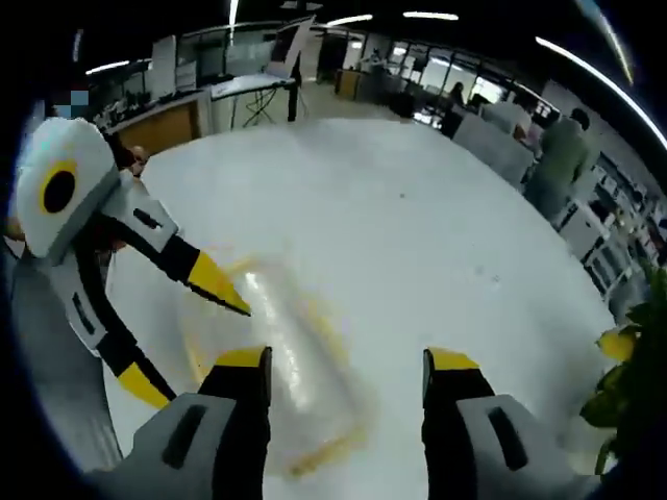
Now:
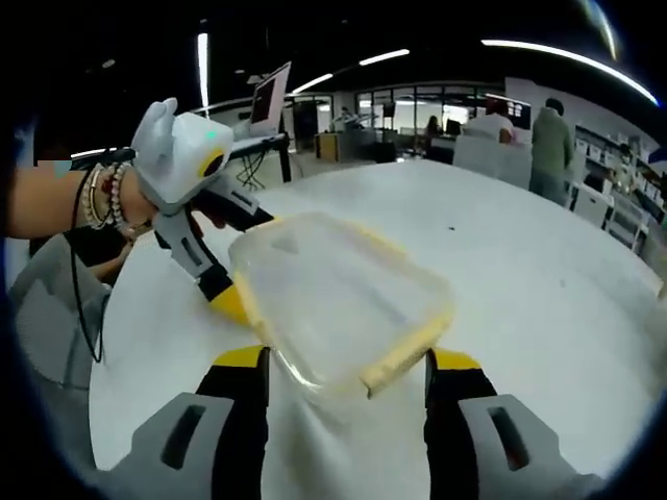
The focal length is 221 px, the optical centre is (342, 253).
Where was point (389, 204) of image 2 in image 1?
[363, 160]
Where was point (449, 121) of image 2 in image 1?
[477, 95]
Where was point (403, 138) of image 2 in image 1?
[427, 94]
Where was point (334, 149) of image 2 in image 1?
[353, 87]
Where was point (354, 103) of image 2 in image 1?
[389, 48]
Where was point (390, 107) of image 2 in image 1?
[422, 63]
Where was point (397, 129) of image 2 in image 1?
[423, 85]
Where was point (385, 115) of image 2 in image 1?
[414, 68]
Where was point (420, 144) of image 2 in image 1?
[441, 106]
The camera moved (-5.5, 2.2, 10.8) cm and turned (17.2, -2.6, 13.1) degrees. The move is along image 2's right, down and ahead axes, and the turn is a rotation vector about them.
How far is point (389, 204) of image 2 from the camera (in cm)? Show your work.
In image 1: (363, 160)
Lens distortion: too large to triangulate
Estimated depth ~ 44.0 cm
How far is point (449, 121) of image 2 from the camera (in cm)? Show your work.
In image 1: (477, 95)
Lens distortion: too large to triangulate
Estimated depth ~ 378.6 cm
